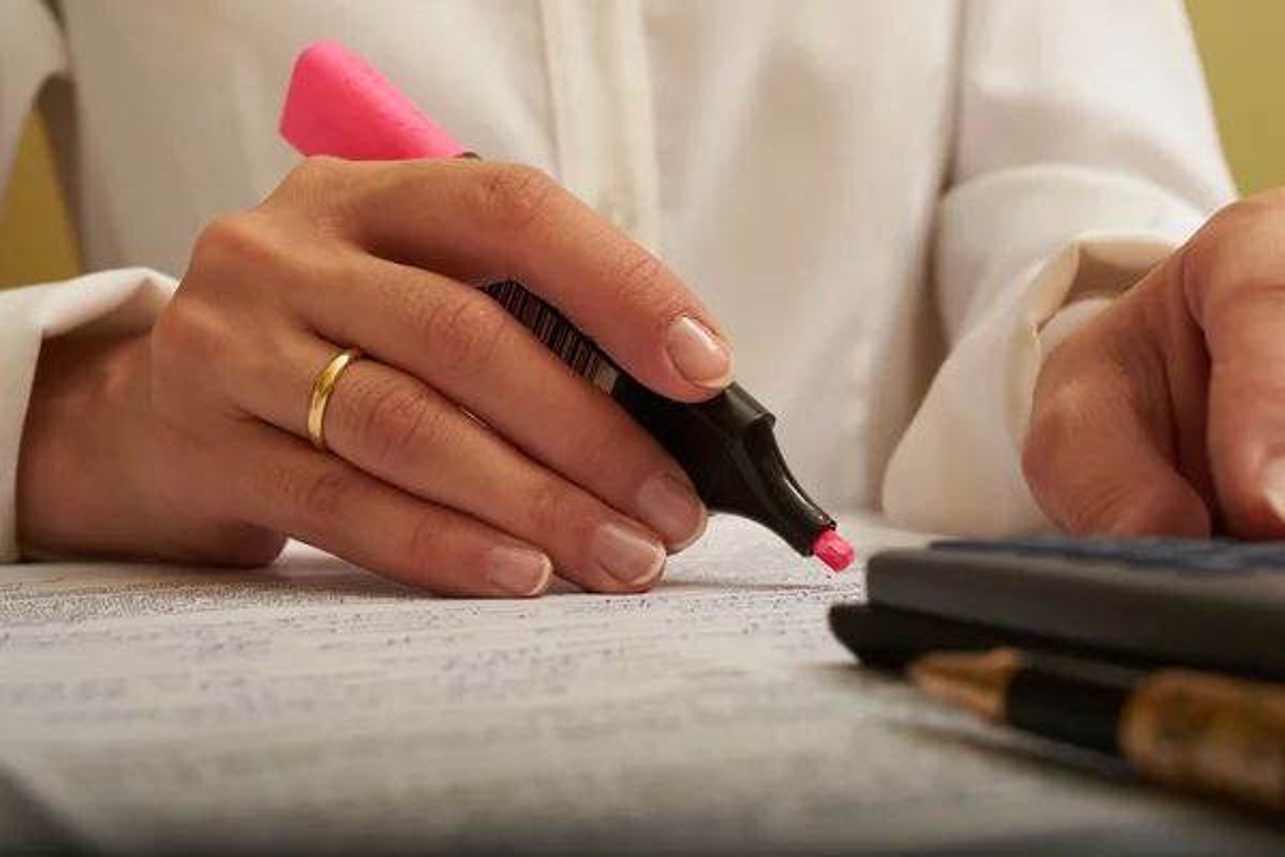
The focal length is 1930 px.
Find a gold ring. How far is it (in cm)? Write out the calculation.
Position in the image: (324, 395)
Edges: (311, 440), (348, 350)
Size in pixels = sqrt((348 - 311)^2 + (440 - 350)^2) = 97 px
True size ≈ 1.7 cm
Depth = focal length * true size / size in pixels = 1930 * 1.7 / 97 = 33.8 cm
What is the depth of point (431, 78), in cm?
49.5
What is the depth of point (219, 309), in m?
0.352
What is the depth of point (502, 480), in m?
0.329
